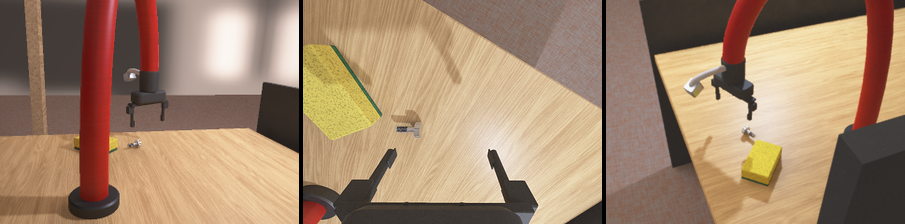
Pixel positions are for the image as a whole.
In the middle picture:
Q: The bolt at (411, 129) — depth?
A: Roughly 18.9 centimeters.
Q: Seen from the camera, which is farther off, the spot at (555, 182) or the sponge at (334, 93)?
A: The spot at (555, 182).
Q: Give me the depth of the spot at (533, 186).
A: Roughly 27.4 centimeters.
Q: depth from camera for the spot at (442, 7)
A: Roughly 64.2 centimeters.
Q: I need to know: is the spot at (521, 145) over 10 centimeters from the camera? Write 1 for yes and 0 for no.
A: 1
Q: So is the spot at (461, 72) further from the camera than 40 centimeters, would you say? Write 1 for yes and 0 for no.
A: 0
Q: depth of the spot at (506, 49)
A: Roughly 72.7 centimeters.
